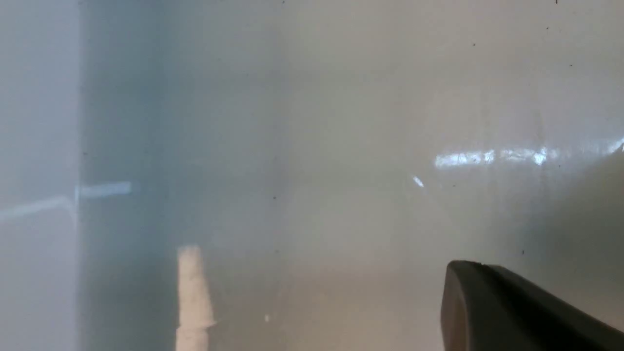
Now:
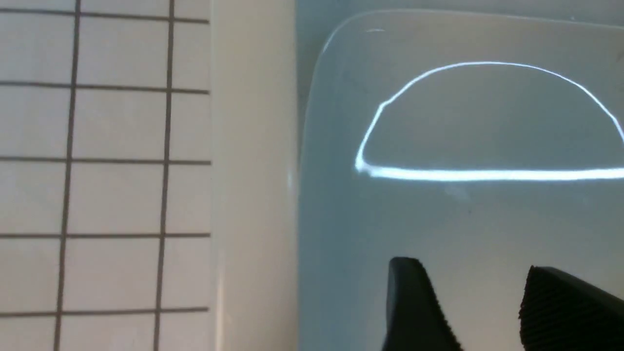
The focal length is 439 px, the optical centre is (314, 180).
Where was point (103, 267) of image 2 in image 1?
out of view
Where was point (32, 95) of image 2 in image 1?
out of view
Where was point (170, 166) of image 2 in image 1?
out of view
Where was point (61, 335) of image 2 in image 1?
out of view
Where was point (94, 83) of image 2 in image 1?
out of view
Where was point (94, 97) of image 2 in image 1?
out of view
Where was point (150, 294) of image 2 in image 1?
out of view
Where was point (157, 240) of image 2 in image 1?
out of view
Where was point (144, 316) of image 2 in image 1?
out of view
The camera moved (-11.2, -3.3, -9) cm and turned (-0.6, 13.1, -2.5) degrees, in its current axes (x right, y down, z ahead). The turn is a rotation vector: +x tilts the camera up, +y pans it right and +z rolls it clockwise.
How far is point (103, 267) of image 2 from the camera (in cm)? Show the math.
Match in image 1: out of view, so can't triangulate
Depth by eye ≈ 22.5 cm
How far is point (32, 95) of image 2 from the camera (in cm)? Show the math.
Match in image 1: out of view, so can't triangulate
Depth by eye ≈ 22.4 cm
